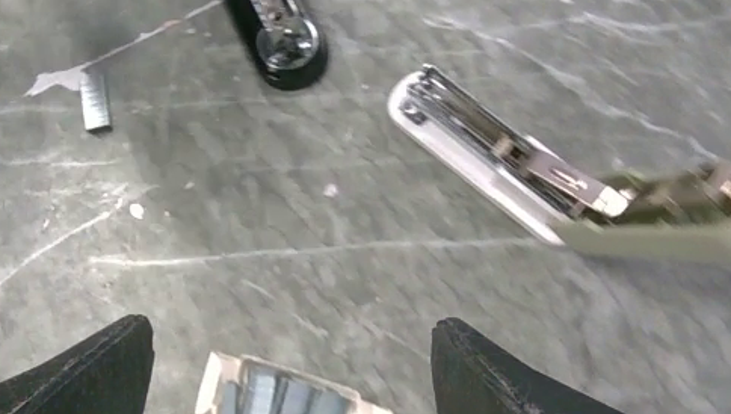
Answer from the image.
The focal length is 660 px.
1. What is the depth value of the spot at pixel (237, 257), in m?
0.305 m
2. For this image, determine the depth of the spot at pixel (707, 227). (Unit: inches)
7.8 in
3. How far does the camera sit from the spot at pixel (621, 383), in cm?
28.6 cm
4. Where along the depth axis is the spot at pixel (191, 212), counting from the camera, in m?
0.311 m
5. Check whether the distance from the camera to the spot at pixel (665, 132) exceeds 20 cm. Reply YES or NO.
YES
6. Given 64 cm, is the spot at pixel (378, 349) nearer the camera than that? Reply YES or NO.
YES
